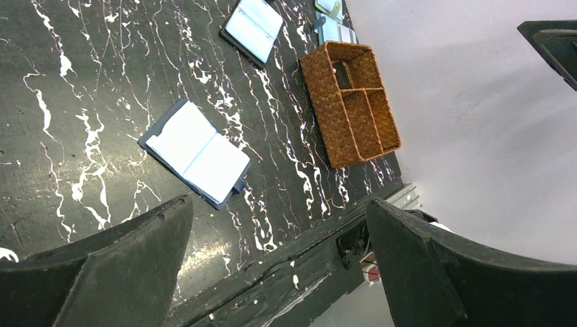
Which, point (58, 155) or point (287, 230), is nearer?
point (58, 155)

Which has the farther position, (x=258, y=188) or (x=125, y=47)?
(x=258, y=188)

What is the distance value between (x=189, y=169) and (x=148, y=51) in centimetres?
19.0

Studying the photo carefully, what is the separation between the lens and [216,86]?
0.506 m

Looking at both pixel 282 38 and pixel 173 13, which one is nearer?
pixel 173 13

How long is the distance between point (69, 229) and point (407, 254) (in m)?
0.380

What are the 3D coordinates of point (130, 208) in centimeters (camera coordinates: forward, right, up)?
(38.5, -20.1, -5.5)

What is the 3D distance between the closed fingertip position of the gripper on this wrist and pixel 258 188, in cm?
37.5

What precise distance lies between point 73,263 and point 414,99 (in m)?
0.863

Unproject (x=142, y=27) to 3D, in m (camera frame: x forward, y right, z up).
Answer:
(0.442, -0.214, 0.210)

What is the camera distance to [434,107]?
0.769 m

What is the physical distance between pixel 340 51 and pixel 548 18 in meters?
0.411

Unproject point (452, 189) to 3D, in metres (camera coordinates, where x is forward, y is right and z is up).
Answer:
(0.791, 0.460, -0.061)

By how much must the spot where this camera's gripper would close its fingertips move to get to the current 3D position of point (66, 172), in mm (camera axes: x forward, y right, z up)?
(199, -257, 11)

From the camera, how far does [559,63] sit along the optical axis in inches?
13.17

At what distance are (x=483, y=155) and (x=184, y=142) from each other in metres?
0.700

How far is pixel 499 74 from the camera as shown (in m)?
0.657

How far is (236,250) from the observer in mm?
469

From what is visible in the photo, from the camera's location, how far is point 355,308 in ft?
2.022

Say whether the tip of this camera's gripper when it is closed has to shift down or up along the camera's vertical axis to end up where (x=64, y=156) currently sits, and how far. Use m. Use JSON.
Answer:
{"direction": "up", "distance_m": 0.030}

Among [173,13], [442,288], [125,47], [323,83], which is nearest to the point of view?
[442,288]

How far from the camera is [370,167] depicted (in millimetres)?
754

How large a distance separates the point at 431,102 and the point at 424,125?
61 millimetres

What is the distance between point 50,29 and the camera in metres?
0.365

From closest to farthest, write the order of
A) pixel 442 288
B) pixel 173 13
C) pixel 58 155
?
pixel 442 288
pixel 58 155
pixel 173 13

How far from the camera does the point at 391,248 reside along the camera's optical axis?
11.6cm

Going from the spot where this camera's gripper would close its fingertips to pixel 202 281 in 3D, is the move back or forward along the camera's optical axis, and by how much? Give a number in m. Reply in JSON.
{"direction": "forward", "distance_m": 0.277}
